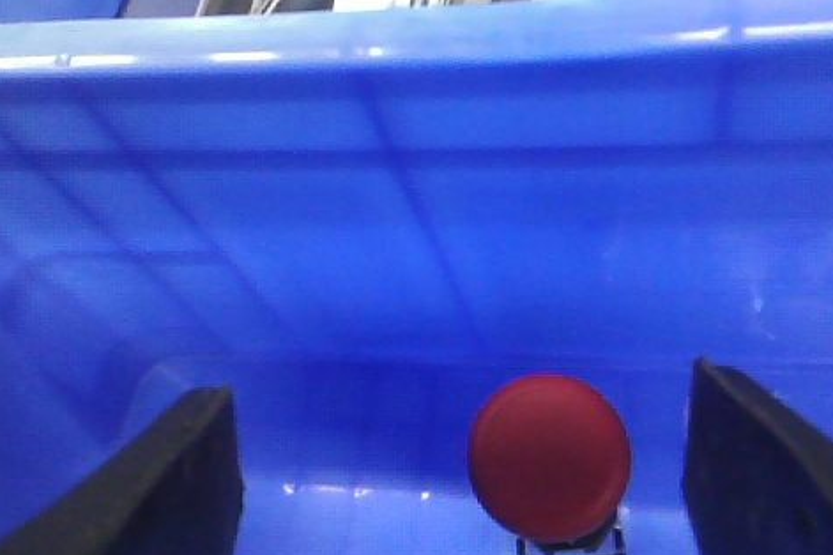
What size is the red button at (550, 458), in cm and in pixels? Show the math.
True size ≈ 3.7 cm
Endpoints: (550, 375), (550, 541)
Apparent size = 541 - 375 = 166 px
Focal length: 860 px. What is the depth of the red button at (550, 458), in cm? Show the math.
Distance = focal length · true size / apparent size = 860 · 3.7 / 166 = 19.2 cm
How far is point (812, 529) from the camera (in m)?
0.082
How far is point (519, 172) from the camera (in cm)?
19.1
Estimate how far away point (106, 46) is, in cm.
18.0
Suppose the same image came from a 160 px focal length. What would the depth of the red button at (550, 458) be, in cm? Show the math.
Distance = focal length · true size / apparent size = 160 · 3.7 / 166 = 3.6 cm
